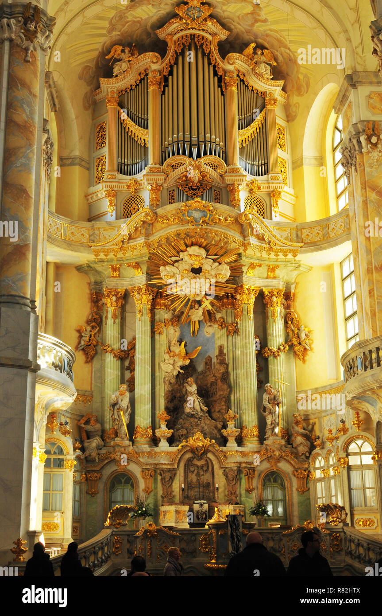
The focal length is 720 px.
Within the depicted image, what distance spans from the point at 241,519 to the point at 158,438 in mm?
8652

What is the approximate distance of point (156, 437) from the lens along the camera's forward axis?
23.5 metres

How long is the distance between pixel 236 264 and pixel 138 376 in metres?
5.08

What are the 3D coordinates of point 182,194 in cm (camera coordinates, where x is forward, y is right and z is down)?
(2494, -30, -389)

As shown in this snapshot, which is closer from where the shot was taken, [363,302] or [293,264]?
[363,302]

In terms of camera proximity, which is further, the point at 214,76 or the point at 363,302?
the point at 214,76

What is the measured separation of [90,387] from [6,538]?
11895 mm

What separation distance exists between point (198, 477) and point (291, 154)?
41.3 ft

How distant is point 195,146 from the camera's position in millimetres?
25391

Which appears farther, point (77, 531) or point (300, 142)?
point (300, 142)

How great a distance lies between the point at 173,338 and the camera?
24953 mm

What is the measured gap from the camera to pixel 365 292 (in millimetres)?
20484

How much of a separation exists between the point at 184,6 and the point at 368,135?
9.11 m

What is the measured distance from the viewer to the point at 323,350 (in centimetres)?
2497

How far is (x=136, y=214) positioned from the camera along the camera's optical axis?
2427 centimetres

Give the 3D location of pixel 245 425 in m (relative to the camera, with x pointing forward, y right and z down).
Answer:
(23.62, 1.79, 3.82)

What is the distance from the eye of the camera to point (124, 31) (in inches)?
1040

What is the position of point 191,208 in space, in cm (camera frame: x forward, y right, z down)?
(2378, 0, -326)

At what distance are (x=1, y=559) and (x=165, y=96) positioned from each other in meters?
18.3

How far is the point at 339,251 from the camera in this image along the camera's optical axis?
25.0 m

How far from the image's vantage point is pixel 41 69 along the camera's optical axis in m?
16.1
